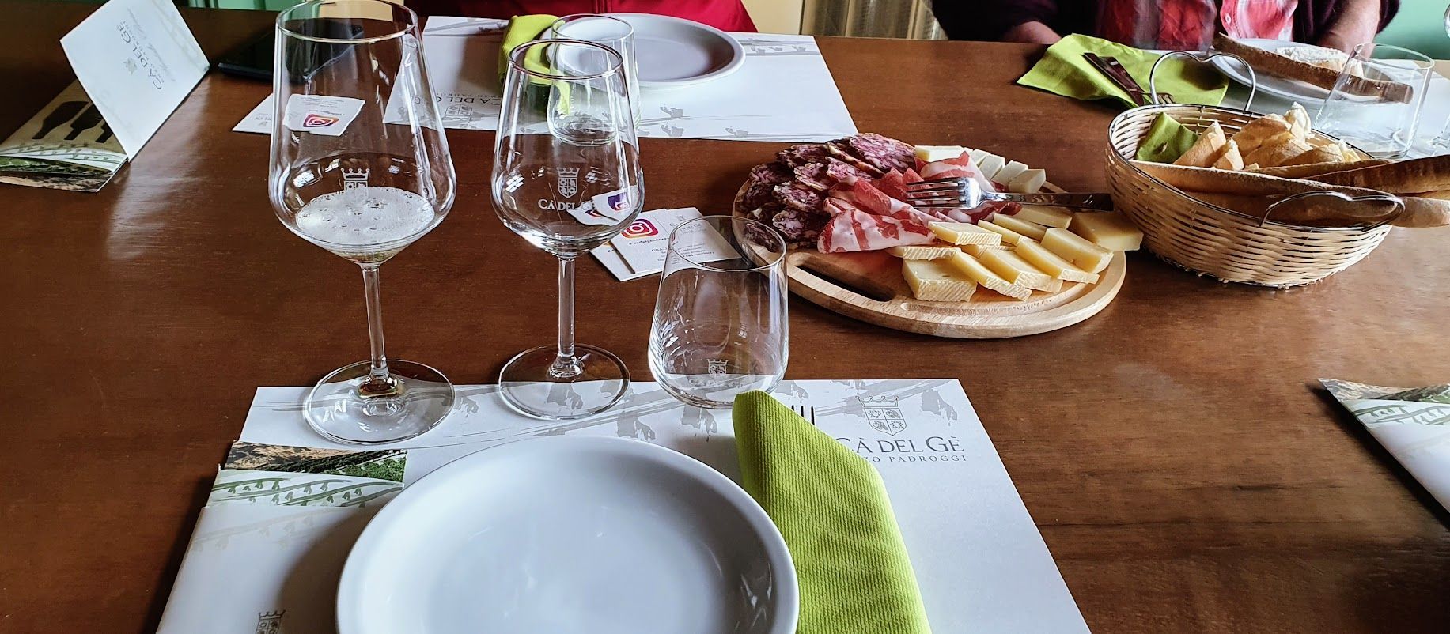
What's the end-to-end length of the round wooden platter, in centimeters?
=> 25.8
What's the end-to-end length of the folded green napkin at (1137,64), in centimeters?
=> 20.2
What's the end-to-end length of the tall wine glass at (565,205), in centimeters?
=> 21.2
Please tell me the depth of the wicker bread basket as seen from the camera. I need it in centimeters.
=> 88.1
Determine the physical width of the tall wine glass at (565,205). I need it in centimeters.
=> 8.3
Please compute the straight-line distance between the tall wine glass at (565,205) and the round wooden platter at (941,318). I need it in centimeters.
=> 27.1
